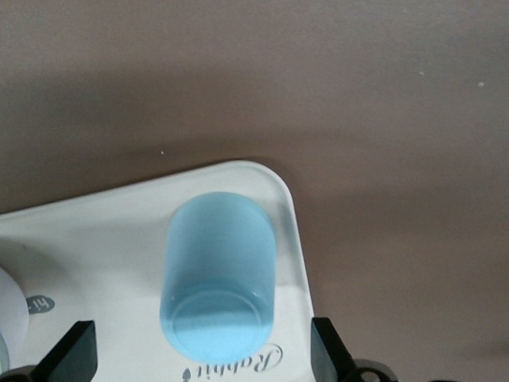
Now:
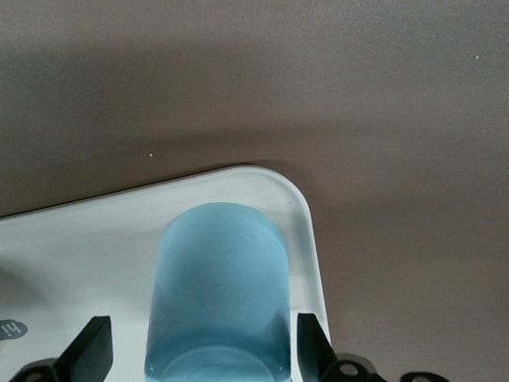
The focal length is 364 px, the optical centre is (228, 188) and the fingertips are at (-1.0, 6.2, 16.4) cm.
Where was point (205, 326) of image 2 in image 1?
[206, 277]
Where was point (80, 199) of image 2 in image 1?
[103, 190]
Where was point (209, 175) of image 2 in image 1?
[209, 168]
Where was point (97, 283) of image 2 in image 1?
[115, 262]
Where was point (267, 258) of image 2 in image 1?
[257, 234]
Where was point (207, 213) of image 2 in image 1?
[208, 201]
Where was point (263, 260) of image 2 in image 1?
[254, 235]
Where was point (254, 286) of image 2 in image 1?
[247, 254]
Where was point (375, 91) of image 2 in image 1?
[342, 100]
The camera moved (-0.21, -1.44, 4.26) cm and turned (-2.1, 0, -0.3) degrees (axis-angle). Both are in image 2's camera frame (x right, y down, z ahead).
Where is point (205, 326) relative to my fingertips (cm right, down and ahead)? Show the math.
Same point in image 1: (206, 277)
Lens distortion: small
Without the rotation = (206, 277) rotated by (2.1, 0, 0.3) degrees = (206, 263)
Disparity in y = 263 − 326 = -63 px
Pixels from centre = 263 − 188 = 75 px
Depth = (focal length × move down − pixels from centre × move ahead) / disparity = (364 × (-1.44) − 75 × 4.26) / (-63) = (-524.16 − 319.5) / (-63) = -843.66 / (-63) = 13.4 cm
Right of the camera = (x − centre x) × depth / focal length = (205 − 228) × 13.4 / 364 = -0.8 cm
Down from the camera = (y − centre y) × depth / focal length = (326 − 188) × 13.4 / 364 = 5.1 cm
From the fingertips = (right, down, depth) − fingertips = (-0.8, 5.1, 13.4) − (-1.0, 6.2, 16.4) = (0.2, -1.1, -3.0) cm
Is that point where the fingertips would close? maybe
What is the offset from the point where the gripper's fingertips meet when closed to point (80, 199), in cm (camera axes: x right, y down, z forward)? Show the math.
Same point in image 1: (103, 190)
Lens distortion: small
Without the rotation = (103, 190) rotated by (2.1, 0, 0.3) degrees = (103, 176)
Disparity in x = 103 − 80 = 23 px
Pixels from centre = 103 − 228 = -125 px
Depth = (focal length × move right − pixels from centre × move ahead) / disparity = (364 × (-0.21) − (-125) × 4.26) / 23 = (-76.44 − (-532.5)) / 23 = 456.06 / 23 = 19.8 cm
Right of the camera = (x − centre x) × depth / focal length = (80 − 228) × 19.8 / 364 = -8.1 cm
Down from the camera = (y − centre y) × depth / focal length = (199 − 188) × 19.8 / 364 = 0.6 cm
From the fingertips = (right, down, depth) − fingertips = (-8.1, 0.6, 19.8) − (-1.0, 6.2, 16.4) = (-7.1, -5.6, 3.4) cm
Is that point where the fingertips would close? no
